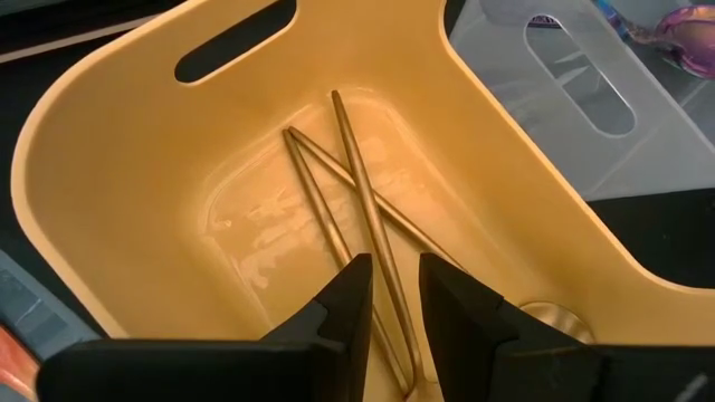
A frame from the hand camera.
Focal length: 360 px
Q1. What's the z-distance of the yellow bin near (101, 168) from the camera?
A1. approximately 10.2 cm

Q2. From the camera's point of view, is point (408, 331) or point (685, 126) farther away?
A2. point (408, 331)

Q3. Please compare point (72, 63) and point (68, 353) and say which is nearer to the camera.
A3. point (68, 353)

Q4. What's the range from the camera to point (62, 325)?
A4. approximately 14.0 cm

